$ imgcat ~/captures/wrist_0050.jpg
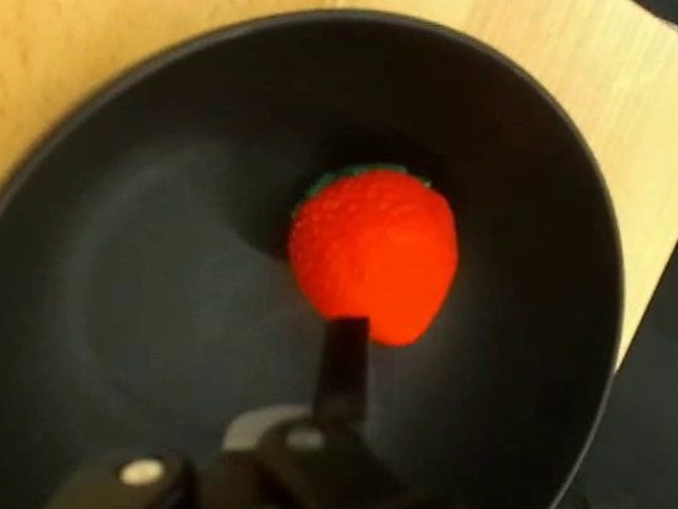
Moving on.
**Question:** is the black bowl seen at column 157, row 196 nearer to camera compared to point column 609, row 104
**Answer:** yes

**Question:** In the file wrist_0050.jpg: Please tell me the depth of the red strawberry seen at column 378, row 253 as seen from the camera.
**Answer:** Around 23.0 centimeters.

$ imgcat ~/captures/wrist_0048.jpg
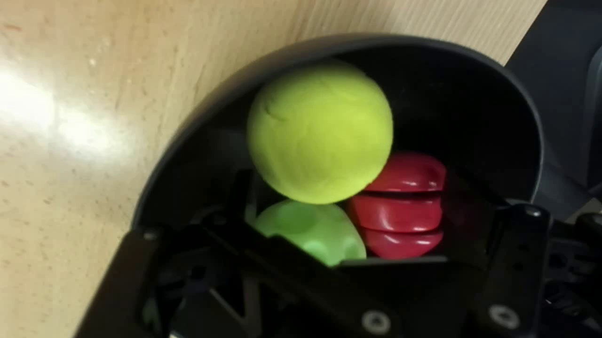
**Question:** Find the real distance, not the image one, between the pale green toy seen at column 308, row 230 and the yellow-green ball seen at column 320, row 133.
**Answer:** It comes to 5.3 centimeters.

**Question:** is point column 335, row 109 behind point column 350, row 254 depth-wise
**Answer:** no

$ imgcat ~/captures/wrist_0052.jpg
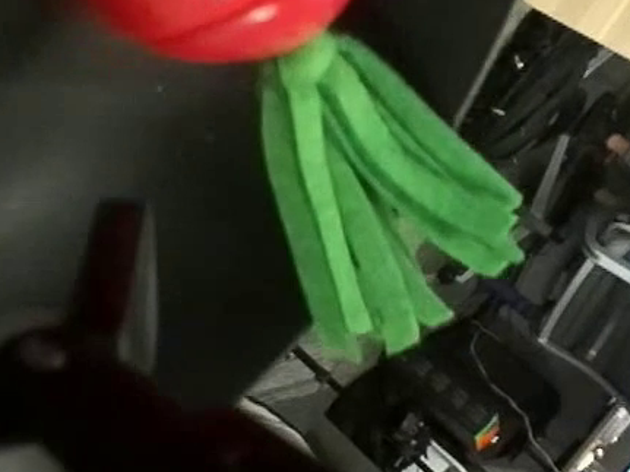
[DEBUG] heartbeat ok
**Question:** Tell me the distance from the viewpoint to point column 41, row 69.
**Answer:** Roughly 20.2 centimeters.

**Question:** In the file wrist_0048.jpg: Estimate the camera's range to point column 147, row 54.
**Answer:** It's 14.2 centimeters away.

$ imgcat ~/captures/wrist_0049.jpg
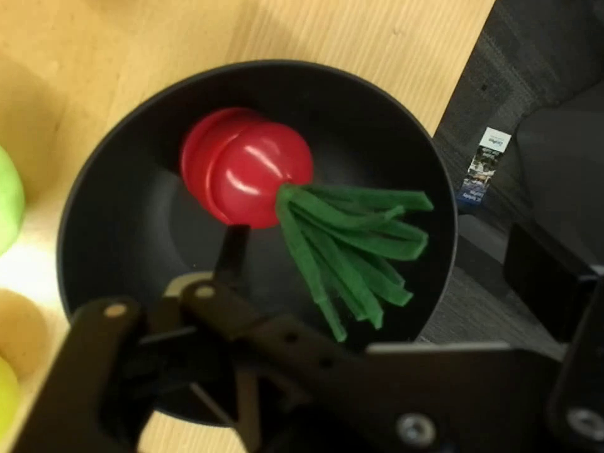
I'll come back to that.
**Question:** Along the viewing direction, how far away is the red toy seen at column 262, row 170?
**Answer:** About 18.8 centimeters from the camera.

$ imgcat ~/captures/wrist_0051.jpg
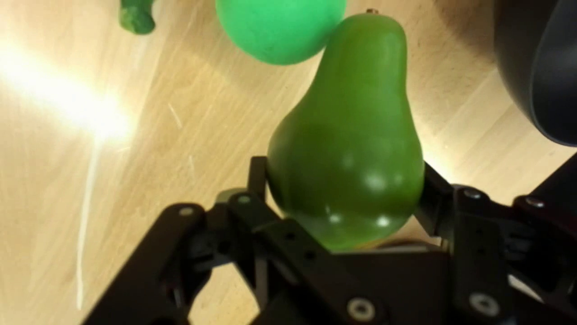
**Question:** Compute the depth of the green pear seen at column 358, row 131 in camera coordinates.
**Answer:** Maybe 12.4 centimeters.

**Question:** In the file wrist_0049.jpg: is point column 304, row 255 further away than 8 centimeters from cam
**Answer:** yes

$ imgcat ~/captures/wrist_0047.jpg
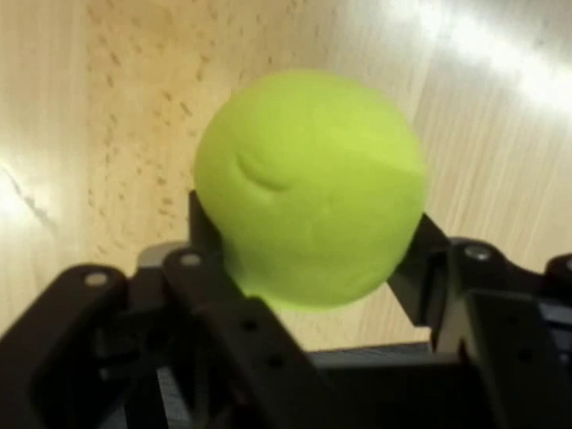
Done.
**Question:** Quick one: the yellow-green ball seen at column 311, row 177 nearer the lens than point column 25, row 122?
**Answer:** yes

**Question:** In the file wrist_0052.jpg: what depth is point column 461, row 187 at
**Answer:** I'd estimate 20.7 centimeters.

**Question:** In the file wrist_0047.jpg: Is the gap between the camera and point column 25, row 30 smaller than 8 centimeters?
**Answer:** no

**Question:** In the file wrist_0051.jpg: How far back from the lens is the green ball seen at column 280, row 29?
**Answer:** 13.6 centimeters from the camera.

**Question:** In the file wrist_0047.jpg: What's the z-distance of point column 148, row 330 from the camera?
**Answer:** Roughly 11.4 centimeters from the viewpoint.

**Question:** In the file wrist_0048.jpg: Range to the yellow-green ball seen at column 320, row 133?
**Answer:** 12.4 centimeters or so.

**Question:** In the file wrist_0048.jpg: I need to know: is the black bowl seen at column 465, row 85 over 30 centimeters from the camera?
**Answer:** no

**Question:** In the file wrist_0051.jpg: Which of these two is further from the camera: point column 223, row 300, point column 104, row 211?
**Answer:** Looks like point column 223, row 300.

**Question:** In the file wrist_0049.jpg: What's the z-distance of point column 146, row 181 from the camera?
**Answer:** Approximately 22.3 centimeters.

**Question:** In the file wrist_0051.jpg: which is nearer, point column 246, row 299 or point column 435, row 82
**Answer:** Point column 435, row 82, it seems.

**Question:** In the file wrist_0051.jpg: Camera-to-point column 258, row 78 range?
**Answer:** 20.8 centimeters from the camera.

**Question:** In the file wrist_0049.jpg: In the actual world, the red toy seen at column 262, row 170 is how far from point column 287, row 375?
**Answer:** approx 11.7 centimeters

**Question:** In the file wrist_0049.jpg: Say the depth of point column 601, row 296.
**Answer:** Approximately 10.8 centimeters.

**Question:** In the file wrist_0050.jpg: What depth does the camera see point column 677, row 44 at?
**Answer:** Approximately 30.9 centimeters.

